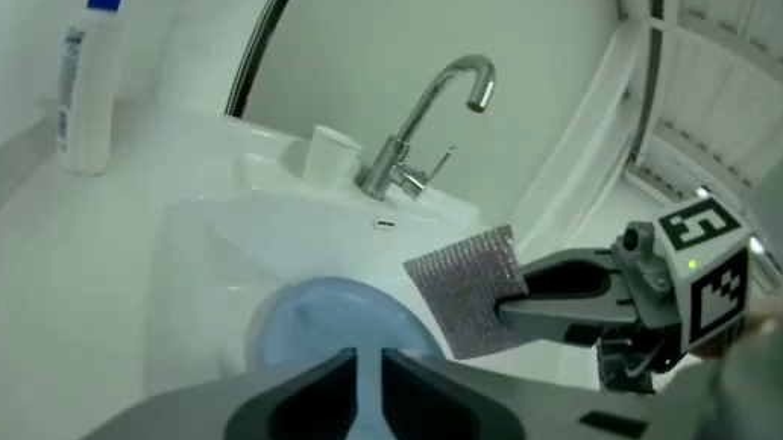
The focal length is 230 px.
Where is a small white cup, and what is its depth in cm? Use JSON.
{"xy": [334, 154], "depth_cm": 27.5}
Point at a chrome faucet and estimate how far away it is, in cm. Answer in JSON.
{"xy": [389, 169], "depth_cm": 37.0}
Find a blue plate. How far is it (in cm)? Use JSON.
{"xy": [317, 317], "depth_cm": 28.5}
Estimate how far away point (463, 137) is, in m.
0.711
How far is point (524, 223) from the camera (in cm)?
132.1
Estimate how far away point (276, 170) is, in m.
0.287
